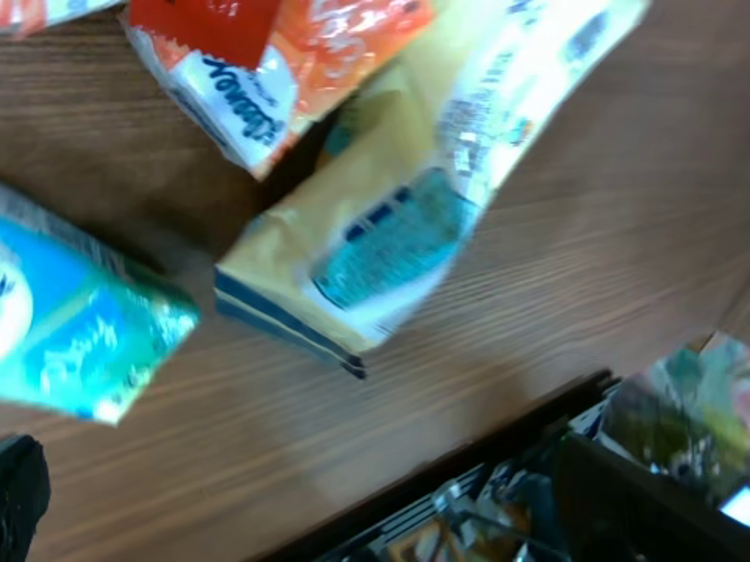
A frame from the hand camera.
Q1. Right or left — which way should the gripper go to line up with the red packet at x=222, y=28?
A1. left

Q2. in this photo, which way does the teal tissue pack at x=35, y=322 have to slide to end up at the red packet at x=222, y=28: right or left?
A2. right

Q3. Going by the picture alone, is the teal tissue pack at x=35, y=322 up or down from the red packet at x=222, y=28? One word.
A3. down

